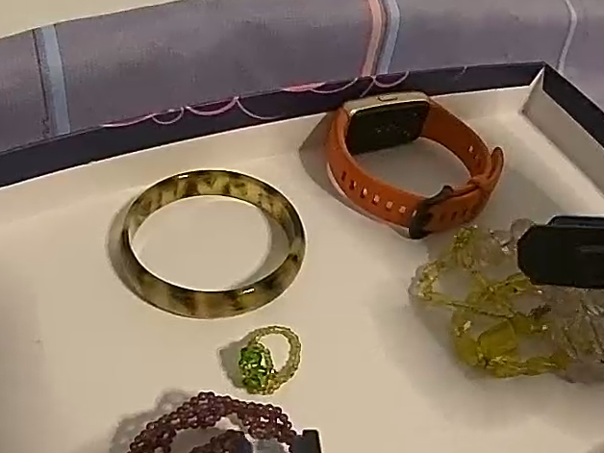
<question>How far should the jaws open to grab the orange watch @ (x=377, y=122) in centimeters? Just the number.</question>
<answer>6.8</answer>
<question>As seen in the photo, which lies farther from the camera: the orange watch @ (x=377, y=122) or the tray @ (x=25, y=365)?</question>
<answer>orange watch</answer>
